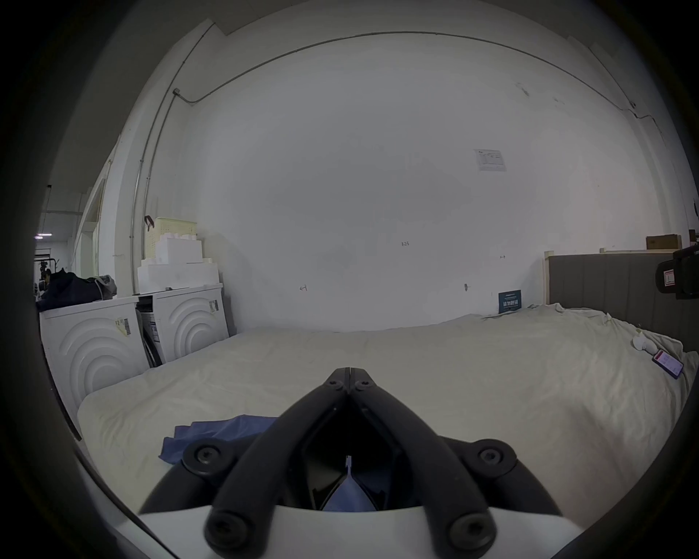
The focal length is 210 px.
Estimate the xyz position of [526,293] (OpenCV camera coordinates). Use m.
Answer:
(1.125, 0.088, 1.006)

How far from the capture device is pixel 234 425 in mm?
354

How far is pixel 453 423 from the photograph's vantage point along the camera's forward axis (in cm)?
32.9

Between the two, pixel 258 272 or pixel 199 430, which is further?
pixel 258 272

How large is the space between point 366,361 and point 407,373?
17.2cm

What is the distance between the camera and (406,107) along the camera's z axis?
1.057 metres

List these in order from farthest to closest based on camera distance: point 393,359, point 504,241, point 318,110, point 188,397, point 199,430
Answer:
1. point 318,110
2. point 504,241
3. point 393,359
4. point 188,397
5. point 199,430

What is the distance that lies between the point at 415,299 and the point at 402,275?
0.160m

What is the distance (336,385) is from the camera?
9.0cm

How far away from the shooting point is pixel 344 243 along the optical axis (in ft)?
3.959

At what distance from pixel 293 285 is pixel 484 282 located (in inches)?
46.72

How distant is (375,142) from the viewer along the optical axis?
1125 mm

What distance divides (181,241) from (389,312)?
4.433ft

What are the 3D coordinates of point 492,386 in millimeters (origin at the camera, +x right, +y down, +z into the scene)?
(369, 276, 405)

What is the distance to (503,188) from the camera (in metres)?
0.992

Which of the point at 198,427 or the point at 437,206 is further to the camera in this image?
the point at 437,206

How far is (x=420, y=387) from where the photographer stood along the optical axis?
0.490 meters

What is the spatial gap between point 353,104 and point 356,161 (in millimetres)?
503

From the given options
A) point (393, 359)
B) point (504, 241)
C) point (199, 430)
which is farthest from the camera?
point (504, 241)

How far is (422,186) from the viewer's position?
3.604 ft

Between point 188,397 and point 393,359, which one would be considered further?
point 393,359

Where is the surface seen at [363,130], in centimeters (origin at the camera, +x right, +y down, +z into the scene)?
(9.0, -98.9, 113.1)

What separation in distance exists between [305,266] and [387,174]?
29.82 inches
